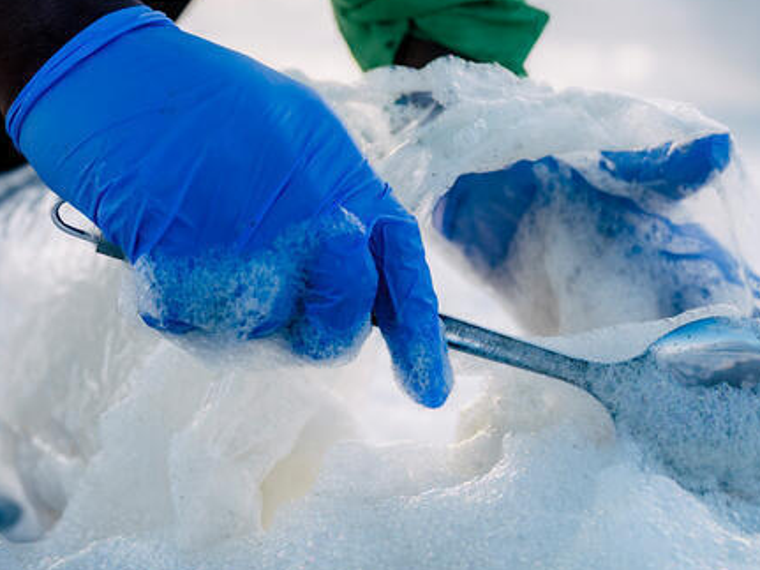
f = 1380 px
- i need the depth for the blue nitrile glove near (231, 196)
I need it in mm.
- Approximately 472 millimetres
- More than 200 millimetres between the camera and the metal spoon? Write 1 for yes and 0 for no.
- 1
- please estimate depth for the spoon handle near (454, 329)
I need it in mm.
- Approximately 515 millimetres
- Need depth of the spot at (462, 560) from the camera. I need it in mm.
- Approximately 484 millimetres
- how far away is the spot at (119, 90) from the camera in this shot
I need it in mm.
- Approximately 464 millimetres
